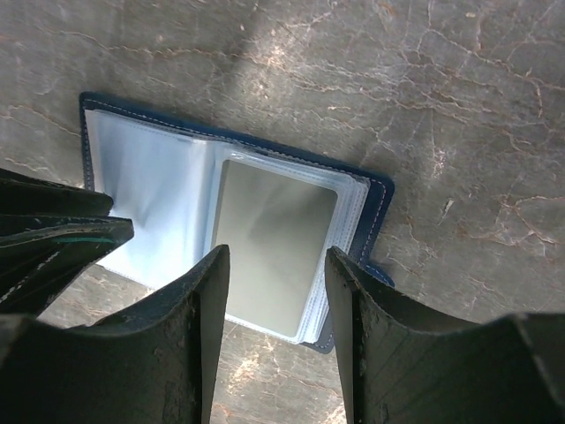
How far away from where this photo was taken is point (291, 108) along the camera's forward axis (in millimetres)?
151

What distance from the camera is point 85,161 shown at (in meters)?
0.188

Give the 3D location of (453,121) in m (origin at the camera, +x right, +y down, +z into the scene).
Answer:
(0.069, -0.037, 0.137)

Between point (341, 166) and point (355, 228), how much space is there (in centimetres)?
2.9

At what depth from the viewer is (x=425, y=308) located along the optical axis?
0.083 m

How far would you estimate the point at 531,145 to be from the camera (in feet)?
0.435

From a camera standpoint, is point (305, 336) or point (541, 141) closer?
point (541, 141)

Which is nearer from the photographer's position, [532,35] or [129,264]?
[532,35]

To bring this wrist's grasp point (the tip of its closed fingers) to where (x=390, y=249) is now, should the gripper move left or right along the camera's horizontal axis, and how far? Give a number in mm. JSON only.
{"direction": "right", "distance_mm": 54}

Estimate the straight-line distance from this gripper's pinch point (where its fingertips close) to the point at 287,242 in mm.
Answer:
18

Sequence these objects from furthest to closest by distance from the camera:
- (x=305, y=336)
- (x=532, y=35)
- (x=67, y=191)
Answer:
(x=305, y=336)
(x=67, y=191)
(x=532, y=35)

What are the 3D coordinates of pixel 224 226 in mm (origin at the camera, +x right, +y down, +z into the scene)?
(-28, 7, 172)

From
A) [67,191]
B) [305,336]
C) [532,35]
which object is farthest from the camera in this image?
[305,336]

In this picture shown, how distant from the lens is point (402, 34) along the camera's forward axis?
0.130 meters

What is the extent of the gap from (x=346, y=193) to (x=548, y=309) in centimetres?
10.6

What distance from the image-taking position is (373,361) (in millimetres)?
76

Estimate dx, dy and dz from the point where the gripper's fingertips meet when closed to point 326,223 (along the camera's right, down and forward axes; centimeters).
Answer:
(2.3, -1.3, 0.9)

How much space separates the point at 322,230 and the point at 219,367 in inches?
4.99

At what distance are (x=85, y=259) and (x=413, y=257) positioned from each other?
15.6 cm

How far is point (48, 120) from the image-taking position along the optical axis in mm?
187

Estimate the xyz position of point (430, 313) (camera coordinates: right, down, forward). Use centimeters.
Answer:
(3.4, 2.3, 7.8)

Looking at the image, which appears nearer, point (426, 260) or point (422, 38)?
point (422, 38)

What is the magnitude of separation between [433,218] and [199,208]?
0.363 ft

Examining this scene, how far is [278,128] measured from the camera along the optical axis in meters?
0.156

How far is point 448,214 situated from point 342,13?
94 millimetres

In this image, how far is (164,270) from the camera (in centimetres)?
19.7

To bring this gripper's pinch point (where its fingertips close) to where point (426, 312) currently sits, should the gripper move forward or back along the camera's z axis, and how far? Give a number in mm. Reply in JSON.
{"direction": "back", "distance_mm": 71}
